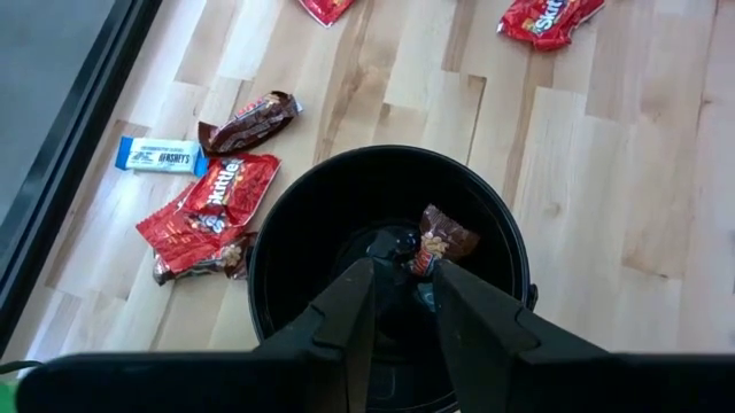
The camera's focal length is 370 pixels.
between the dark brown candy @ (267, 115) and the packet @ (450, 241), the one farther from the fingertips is the dark brown candy.
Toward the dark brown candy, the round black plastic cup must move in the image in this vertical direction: up.
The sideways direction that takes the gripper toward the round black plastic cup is left.
